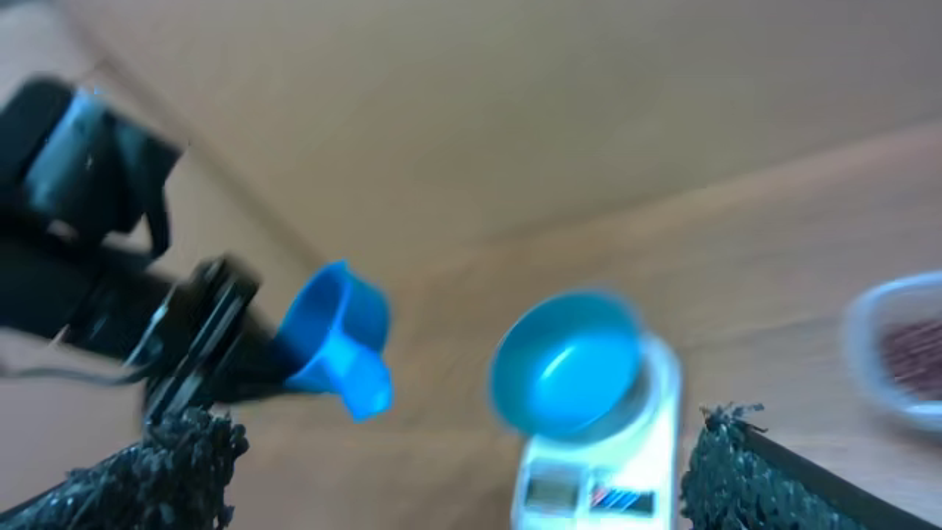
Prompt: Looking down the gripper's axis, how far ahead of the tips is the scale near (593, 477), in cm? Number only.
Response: 26.2

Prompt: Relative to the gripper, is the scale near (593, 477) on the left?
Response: nope

